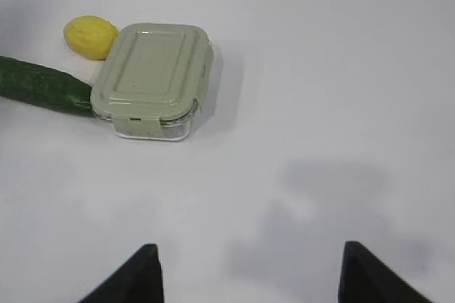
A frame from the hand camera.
Counting only the direction the gripper points, the cucumber is ahead of the jaw tips by 14 inches.
Distance from the fingertips to the sage-green lid: 13 inches.
The left/right gap between the gripper fingers and the cucumber measures 9 inches to the left.
